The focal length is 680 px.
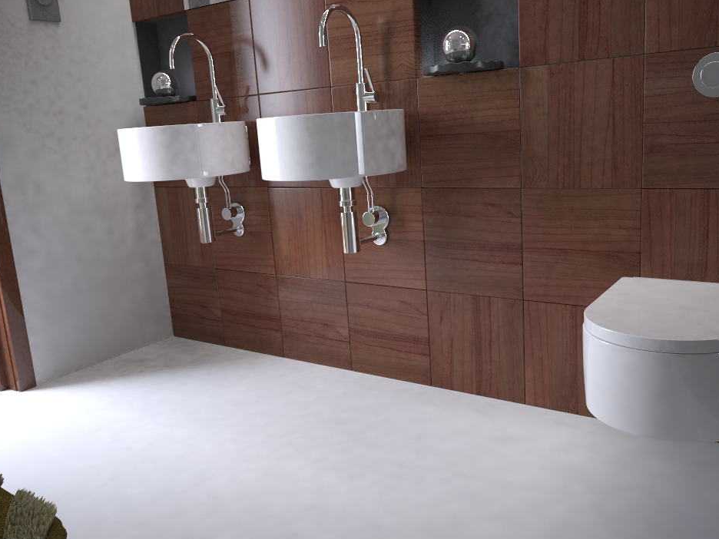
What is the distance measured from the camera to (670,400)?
1202 mm

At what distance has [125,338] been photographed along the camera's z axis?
2720 mm

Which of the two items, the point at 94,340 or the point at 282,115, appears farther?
the point at 94,340

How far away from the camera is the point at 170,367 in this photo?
8.30 ft

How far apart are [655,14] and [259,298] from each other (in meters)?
1.61

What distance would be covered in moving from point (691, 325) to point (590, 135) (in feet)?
2.13

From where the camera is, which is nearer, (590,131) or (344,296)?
(590,131)

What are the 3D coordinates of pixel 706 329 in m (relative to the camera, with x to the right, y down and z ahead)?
(0.62, 0.11, 1.21)

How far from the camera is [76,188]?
250cm

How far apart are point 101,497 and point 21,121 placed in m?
1.36

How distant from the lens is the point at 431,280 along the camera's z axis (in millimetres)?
2088

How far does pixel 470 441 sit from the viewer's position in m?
1.79

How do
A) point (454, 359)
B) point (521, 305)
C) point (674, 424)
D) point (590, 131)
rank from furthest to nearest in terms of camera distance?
point (454, 359)
point (521, 305)
point (590, 131)
point (674, 424)

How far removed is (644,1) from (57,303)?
2.11 meters

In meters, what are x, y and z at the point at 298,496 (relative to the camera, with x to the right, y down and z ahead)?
(-0.14, 0.53, 1.59)

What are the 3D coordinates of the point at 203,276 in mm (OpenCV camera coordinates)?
(-620, 29, 2715)

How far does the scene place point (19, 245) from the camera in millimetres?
2350

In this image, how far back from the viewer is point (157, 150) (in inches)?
82.9

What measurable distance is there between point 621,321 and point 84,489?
4.34ft

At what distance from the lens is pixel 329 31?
211cm

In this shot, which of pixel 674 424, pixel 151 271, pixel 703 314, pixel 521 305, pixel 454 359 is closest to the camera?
pixel 674 424

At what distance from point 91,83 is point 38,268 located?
70 cm

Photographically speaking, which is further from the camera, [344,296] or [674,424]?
[344,296]
